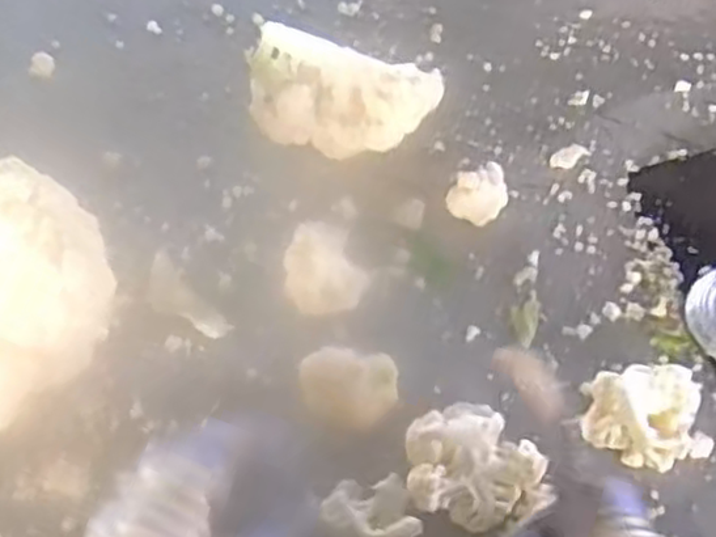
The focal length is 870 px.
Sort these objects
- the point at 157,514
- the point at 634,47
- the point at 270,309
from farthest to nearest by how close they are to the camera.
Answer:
the point at 634,47 → the point at 270,309 → the point at 157,514

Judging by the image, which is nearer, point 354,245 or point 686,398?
point 686,398

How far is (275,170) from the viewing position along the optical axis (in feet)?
1.735

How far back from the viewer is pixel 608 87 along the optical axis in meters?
0.560

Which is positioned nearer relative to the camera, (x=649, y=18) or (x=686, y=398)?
(x=686, y=398)

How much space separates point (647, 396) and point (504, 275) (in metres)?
0.108

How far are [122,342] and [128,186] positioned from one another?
0.114 m

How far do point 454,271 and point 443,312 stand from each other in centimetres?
2.7

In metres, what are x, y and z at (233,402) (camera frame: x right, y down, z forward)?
(-0.064, 0.069, 0.444)

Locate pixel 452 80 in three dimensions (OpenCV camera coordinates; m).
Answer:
(0.061, -0.122, 0.567)

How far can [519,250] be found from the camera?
0.489 metres

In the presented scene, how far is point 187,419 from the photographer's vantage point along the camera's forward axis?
1.438 ft

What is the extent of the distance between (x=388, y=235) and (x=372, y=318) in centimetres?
5.6

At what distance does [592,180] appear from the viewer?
51.7cm

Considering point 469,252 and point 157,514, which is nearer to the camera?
point 157,514

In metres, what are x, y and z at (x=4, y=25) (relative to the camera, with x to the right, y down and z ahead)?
(-0.255, -0.175, 0.615)

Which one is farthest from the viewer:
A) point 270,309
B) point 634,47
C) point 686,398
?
point 634,47

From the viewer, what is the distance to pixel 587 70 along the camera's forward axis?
0.569 m

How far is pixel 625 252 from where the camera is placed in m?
0.487

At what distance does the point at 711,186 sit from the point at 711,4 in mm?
165

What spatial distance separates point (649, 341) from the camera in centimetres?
45.4

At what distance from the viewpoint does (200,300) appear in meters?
0.472

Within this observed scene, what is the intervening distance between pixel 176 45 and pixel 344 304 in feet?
0.849
